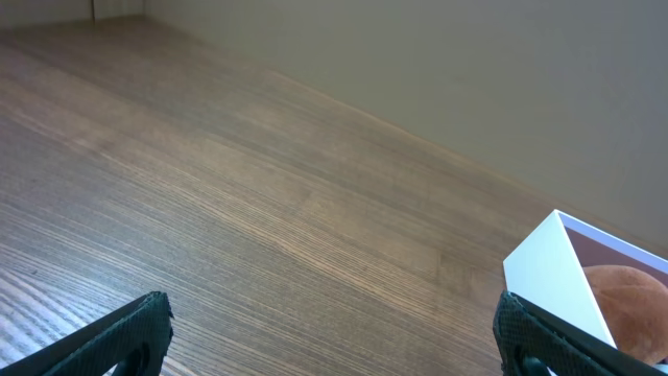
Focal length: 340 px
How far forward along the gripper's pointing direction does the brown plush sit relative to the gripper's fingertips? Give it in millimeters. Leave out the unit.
163

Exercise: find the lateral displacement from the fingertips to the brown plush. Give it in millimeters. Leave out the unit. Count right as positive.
+270

